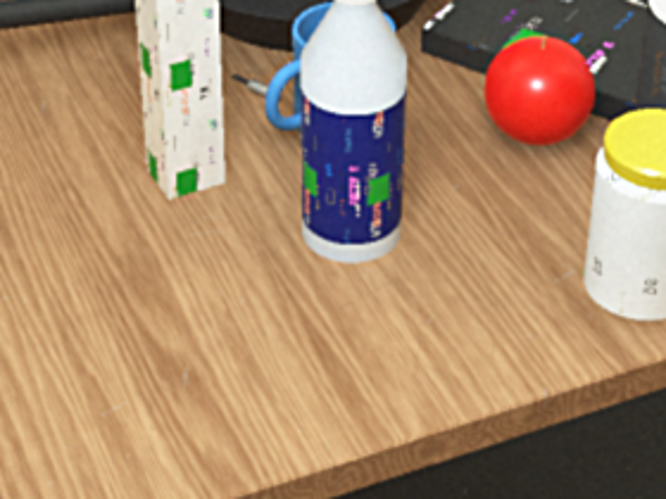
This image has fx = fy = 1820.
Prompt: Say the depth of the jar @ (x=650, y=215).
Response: 1.12 meters

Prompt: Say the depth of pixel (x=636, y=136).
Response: 1.13 meters

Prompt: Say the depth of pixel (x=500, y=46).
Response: 1.39 meters

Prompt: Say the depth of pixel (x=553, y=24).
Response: 1.41 meters

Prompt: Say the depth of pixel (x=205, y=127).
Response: 1.25 meters

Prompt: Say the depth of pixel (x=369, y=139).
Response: 1.16 meters

